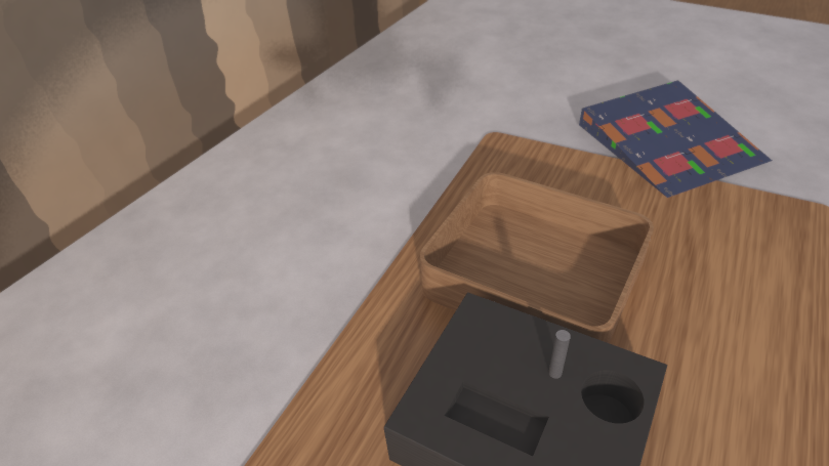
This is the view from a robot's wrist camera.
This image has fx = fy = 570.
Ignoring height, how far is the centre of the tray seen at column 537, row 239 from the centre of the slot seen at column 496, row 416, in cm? around 14.5cm
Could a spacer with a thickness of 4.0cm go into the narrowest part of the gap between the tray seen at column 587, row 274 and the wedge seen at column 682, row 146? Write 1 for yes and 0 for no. 1
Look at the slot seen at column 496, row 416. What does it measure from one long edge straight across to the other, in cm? around 2.4cm
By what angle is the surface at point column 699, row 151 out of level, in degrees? around 9 degrees
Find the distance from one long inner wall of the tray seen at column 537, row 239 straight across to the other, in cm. around 11.4cm
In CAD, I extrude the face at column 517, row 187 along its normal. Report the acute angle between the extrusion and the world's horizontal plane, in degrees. around 0 degrees
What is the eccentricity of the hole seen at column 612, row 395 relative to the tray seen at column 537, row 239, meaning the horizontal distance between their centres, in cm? around 12.9cm
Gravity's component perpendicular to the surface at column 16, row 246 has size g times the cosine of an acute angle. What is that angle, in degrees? around 90 degrees
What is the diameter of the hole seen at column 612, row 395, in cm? around 3.3cm
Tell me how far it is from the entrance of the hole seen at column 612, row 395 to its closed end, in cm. around 2.5cm
